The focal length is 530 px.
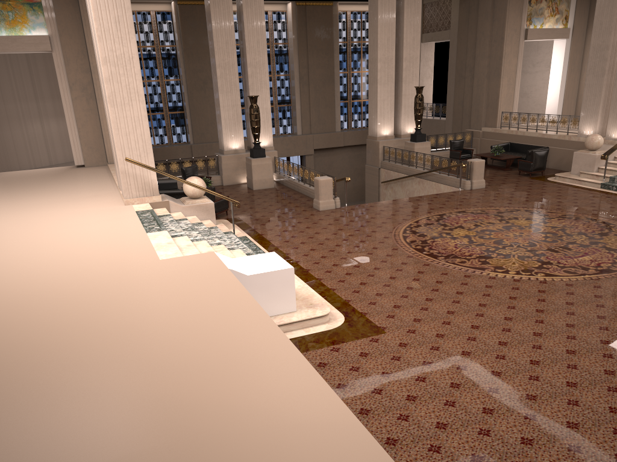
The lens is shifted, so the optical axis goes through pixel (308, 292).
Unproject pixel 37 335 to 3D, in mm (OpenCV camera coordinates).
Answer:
(-2705, 440, 5289)

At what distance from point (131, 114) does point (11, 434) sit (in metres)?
8.05

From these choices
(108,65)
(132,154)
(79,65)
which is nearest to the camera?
(108,65)

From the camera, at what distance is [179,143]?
24010 mm

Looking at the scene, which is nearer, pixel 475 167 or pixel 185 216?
pixel 185 216

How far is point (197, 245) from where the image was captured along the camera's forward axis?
8.89m

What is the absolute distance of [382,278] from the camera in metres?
9.08

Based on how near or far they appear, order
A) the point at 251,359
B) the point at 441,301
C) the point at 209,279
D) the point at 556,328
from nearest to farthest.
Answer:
the point at 251,359
the point at 209,279
the point at 556,328
the point at 441,301

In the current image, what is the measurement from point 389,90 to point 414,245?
10.6 metres

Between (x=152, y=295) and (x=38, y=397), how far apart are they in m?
2.12

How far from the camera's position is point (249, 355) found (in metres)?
4.73

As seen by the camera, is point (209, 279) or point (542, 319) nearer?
point (209, 279)

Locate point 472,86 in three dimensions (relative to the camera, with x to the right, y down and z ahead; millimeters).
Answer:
(6619, -8329, 21479)

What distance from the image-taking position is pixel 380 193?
20039 mm

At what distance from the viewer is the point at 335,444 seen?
11.6 feet

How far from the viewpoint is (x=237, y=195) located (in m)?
16.1

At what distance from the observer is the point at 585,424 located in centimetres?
516

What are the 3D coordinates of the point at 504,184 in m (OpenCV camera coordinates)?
(5.89, -3.24, 15.99)

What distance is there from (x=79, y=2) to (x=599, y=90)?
15176 millimetres

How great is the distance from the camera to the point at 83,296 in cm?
622

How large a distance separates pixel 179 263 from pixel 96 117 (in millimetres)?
10897

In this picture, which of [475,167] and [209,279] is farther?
[475,167]

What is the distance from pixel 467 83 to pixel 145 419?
21.6 m
